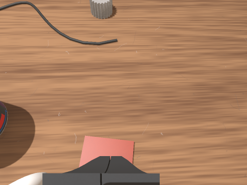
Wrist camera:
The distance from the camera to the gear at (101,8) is 23cm.
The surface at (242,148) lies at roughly 18cm from the camera.
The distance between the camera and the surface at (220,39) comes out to 24cm.
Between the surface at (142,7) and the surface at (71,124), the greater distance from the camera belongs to the surface at (142,7).
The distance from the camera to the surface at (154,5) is 26cm.
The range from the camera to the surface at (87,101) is 19cm.
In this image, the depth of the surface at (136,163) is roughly 17cm.
